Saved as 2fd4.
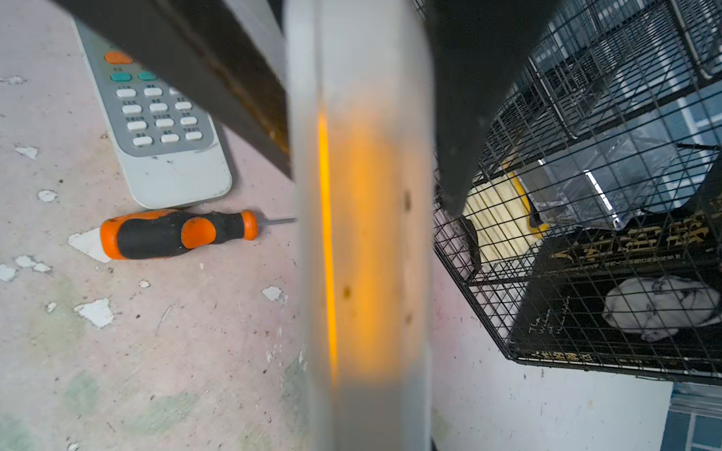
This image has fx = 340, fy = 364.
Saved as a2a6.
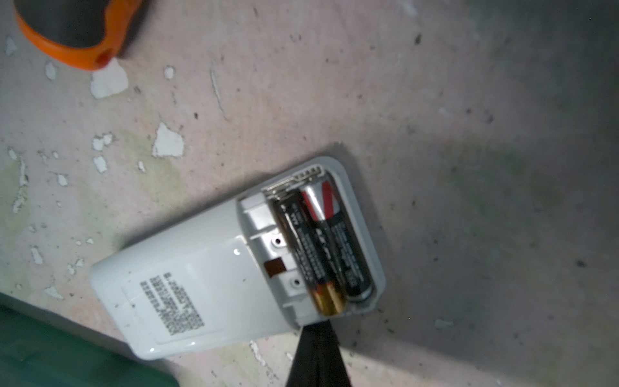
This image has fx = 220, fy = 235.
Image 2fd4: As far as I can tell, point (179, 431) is 20 centimeters from the camera.
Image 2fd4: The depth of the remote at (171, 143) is 21 centimeters.
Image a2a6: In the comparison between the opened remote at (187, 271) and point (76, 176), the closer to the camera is the opened remote at (187, 271).
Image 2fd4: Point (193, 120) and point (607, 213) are 29 centimeters apart.
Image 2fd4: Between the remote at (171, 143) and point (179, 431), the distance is 16 centimeters.
